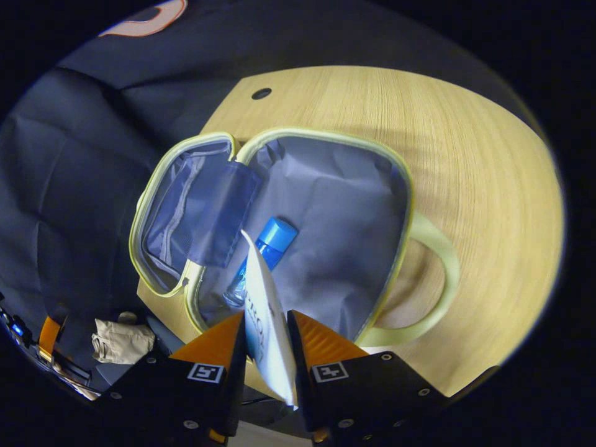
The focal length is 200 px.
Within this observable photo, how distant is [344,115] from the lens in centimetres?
29.8

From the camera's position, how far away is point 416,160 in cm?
24.4

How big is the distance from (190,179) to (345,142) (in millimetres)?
291

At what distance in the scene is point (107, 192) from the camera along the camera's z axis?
1.721 ft

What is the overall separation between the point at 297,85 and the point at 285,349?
1.670ft

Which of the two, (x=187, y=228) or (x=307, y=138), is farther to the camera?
(x=187, y=228)

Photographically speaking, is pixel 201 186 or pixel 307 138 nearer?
pixel 307 138

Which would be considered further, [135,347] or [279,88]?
[135,347]

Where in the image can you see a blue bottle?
(267, 252)

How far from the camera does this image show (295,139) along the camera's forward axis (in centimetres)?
23.6

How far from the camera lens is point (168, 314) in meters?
0.29

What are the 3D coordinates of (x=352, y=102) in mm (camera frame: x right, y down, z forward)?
(114, -255, 299)

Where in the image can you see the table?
(487,155)

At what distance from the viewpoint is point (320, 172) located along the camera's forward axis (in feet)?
0.87

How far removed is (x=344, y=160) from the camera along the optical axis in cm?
22.8

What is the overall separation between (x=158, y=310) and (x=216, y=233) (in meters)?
0.28

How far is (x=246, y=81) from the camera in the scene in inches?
16.85

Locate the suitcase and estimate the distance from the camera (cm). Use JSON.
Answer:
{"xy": [400, 186], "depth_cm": 18.1}

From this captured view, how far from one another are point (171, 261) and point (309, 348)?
29.5 centimetres

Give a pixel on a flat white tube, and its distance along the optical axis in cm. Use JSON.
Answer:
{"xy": [266, 329], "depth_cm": 9.0}

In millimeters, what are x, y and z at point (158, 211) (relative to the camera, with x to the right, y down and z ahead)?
(-284, -32, 336)
